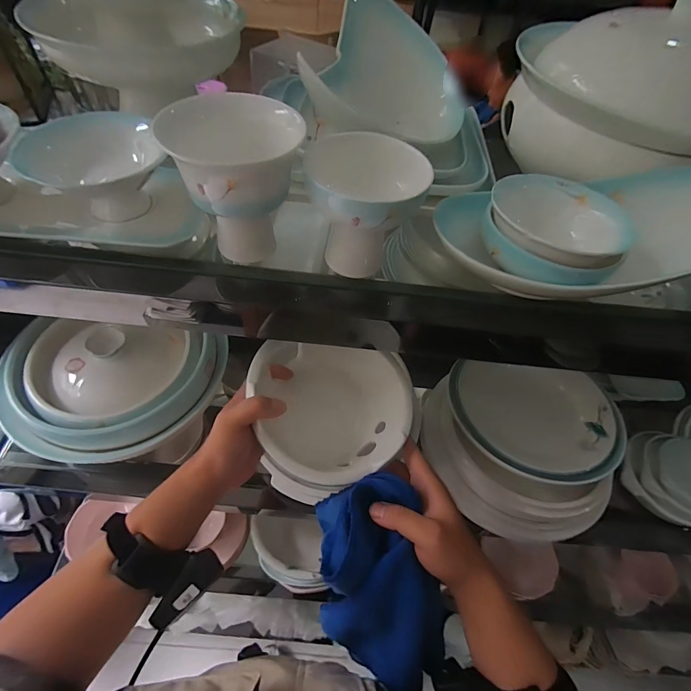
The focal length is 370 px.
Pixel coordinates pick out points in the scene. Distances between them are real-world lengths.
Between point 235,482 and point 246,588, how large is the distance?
3.472 ft

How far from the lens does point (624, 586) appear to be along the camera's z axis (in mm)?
789

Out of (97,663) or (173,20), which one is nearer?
(97,663)

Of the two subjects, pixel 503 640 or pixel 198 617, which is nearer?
pixel 503 640

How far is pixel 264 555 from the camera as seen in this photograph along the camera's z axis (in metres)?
0.674

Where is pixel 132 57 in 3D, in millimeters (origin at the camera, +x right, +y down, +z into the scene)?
(-244, -327, 423)

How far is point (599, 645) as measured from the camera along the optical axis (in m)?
1.053

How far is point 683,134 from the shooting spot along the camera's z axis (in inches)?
17.40

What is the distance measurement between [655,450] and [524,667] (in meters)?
0.500

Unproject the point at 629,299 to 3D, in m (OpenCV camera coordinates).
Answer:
(0.627, -0.100, 0.858)

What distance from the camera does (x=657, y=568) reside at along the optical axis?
0.786m

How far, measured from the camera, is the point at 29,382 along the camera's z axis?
51.7 centimetres

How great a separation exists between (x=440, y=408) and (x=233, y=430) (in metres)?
0.378

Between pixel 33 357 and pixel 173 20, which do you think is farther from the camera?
pixel 33 357

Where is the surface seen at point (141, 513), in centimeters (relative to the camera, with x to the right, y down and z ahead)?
(-18.9, 15.5, 33.3)

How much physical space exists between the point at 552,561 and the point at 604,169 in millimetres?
709

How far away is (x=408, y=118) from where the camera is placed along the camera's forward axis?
1.549 ft

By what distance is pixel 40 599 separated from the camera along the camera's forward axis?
294 mm

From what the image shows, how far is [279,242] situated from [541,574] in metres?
0.805

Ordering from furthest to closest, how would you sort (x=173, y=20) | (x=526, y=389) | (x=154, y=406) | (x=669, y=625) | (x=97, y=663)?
(x=669, y=625), (x=526, y=389), (x=154, y=406), (x=173, y=20), (x=97, y=663)

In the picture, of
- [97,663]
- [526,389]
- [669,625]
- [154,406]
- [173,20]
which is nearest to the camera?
[97,663]

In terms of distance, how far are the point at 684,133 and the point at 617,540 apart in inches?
29.54

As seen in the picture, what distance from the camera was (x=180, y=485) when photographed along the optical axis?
0.342 m
